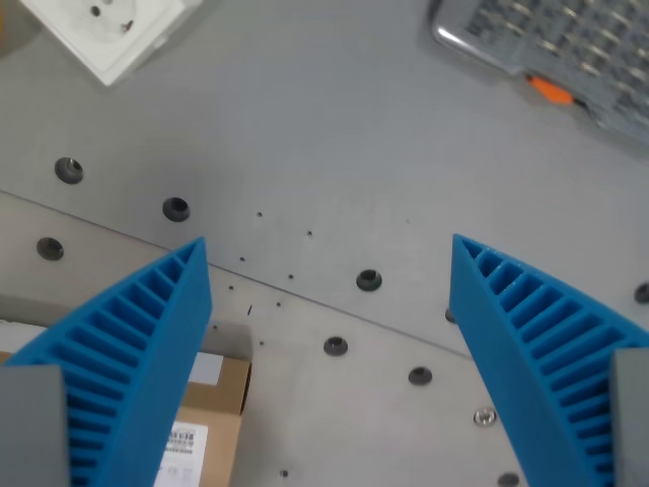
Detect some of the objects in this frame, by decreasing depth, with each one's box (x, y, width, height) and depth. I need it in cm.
1. brown cardboard box: [176, 358, 74, 129]; 40.5 cm
2. white power socket: [21, 0, 181, 86]; 31.7 cm

